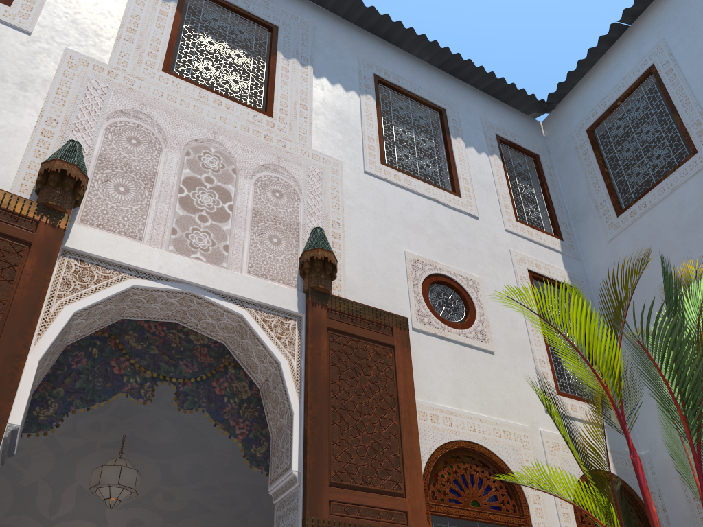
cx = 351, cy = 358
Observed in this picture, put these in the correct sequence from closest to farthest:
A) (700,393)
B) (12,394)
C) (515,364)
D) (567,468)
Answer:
(12,394), (700,393), (567,468), (515,364)

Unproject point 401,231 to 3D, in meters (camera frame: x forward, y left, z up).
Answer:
(3.62, -0.30, 0.76)

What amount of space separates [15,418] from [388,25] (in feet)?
13.2

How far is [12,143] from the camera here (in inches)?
102

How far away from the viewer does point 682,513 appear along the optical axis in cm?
338

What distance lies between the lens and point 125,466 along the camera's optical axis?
11.4ft

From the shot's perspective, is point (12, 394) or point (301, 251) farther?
point (301, 251)

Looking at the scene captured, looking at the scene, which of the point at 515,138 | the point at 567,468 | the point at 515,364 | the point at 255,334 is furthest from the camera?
the point at 515,138

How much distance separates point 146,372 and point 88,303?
42 centimetres

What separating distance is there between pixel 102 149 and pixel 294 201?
98 centimetres

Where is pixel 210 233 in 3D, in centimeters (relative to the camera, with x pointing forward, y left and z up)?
(288, 68, 60)

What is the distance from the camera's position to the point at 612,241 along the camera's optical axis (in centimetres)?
431

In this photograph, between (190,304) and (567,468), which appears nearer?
(190,304)

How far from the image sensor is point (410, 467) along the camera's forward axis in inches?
106

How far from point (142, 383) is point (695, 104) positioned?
12.7ft

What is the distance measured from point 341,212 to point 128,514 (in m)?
2.64

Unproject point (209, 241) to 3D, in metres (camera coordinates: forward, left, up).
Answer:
(2.85, 0.68, 0.56)

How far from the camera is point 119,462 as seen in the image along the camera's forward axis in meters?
3.52

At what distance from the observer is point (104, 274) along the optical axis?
249cm

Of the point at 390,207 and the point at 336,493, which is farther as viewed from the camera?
the point at 390,207

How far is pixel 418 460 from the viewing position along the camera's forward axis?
8.98 feet

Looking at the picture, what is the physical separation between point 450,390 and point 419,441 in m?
0.47

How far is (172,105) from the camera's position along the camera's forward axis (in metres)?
3.18
